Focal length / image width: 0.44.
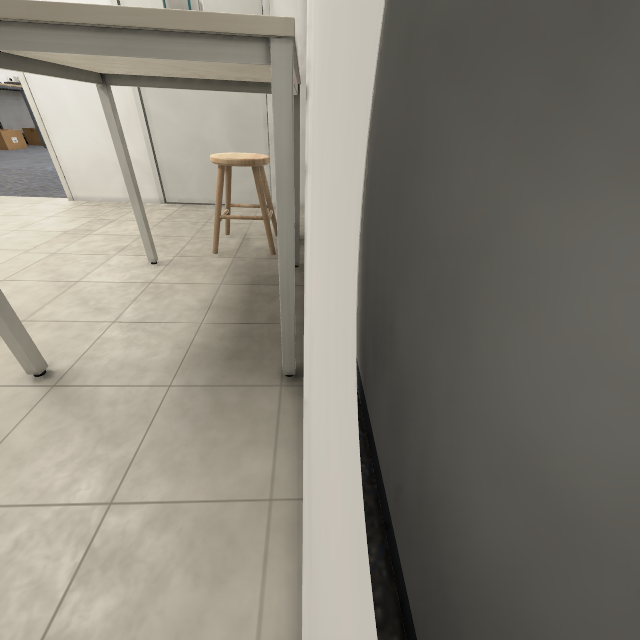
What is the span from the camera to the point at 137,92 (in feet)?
6.565

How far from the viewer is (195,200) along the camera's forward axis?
2.411 m

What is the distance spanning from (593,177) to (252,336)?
937 millimetres

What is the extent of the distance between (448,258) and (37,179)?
4180mm

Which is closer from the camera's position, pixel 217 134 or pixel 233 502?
pixel 233 502

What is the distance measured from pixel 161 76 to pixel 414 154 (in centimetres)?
113.6

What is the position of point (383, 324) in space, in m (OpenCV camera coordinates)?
(0.121, 0.009, 0.572)

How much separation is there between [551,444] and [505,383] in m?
0.051

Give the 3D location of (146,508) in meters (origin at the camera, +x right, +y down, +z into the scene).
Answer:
(-0.325, 0.353, 0.560)

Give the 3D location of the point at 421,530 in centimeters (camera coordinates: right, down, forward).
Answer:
(12.9, 26.8, 38.2)

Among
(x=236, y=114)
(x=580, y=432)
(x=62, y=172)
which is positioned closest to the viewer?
(x=580, y=432)

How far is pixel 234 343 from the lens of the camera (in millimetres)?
974

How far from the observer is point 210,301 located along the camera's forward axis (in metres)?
1.185

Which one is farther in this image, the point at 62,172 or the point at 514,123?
the point at 62,172

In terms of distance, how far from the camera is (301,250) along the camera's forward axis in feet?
5.504

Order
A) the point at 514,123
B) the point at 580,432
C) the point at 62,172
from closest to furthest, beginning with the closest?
the point at 580,432, the point at 514,123, the point at 62,172

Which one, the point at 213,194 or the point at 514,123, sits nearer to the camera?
the point at 514,123

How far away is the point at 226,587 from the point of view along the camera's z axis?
47.2cm

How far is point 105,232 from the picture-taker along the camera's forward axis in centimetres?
179.1

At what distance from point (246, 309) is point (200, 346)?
0.250 meters

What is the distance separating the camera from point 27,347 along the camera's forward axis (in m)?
0.772

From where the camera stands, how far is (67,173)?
7.407 feet

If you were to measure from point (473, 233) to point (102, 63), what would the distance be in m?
1.107
